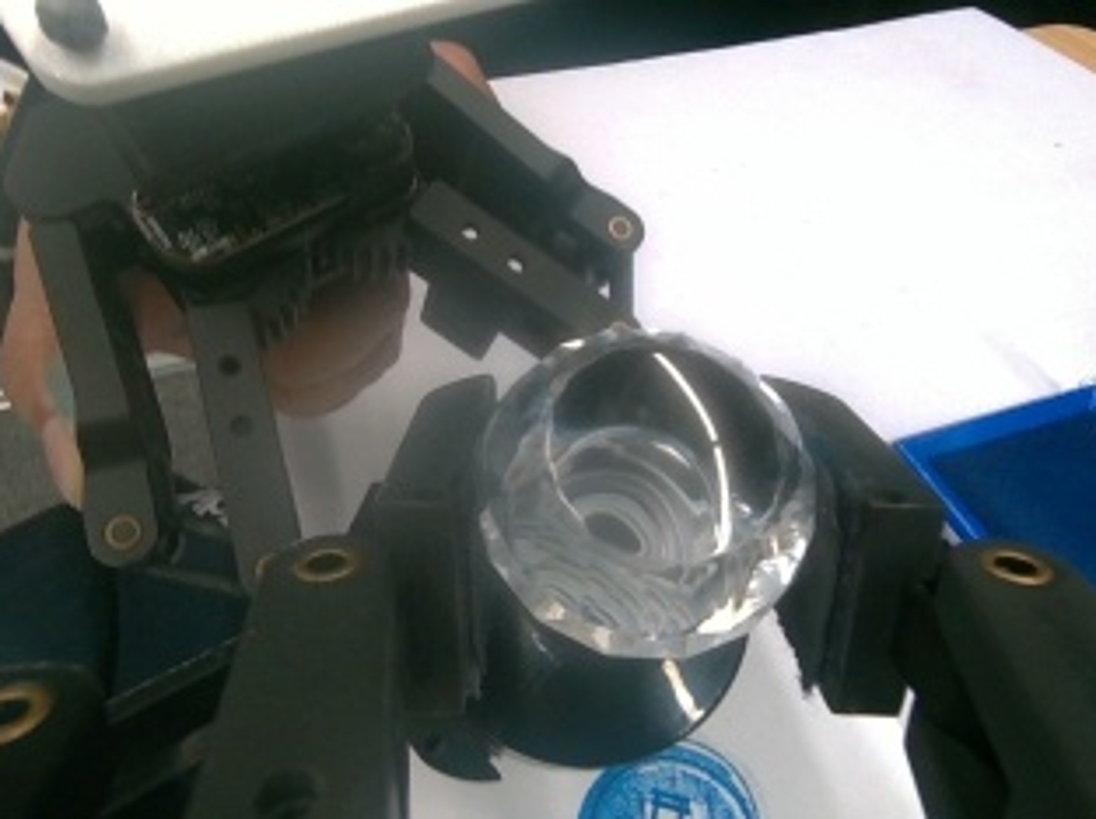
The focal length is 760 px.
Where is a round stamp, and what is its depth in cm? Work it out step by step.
Location: (681, 796)
Edge pixels: (590, 791), (751, 791)
Span in the image = 751 - 590 = 161 px
Actual span ≈ 4.0 cm
Depth = focal length · actual span / span in the image = 760 · 4.0 / 161 = 18.9 cm
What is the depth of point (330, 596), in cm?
6.4
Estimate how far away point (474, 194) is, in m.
0.150
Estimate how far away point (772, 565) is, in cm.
7.3
